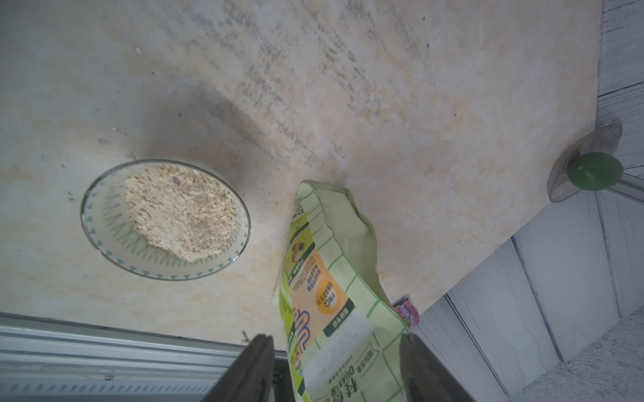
Operator question: is the bowl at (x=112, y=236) on the right of the gripper? Answer yes or no.
Answer: No.
If I'm looking through this camera, how far away is the bowl in metres? Reply in plain English.
Answer: The bowl sits about 0.190 m away.
